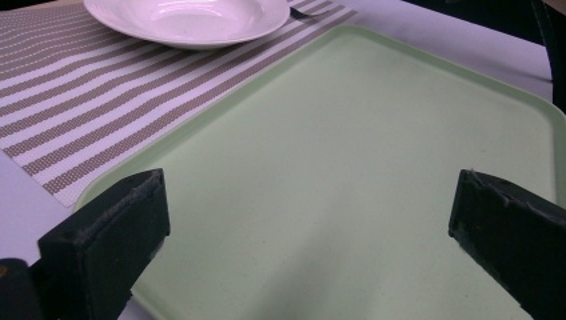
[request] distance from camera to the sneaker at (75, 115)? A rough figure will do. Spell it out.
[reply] Sneaker not found.
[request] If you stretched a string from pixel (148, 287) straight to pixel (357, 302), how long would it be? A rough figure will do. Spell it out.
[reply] Eleven centimetres.
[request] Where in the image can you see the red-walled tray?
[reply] No red-walled tray in this image.
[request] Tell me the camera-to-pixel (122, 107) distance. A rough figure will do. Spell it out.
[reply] Twenty-four centimetres.
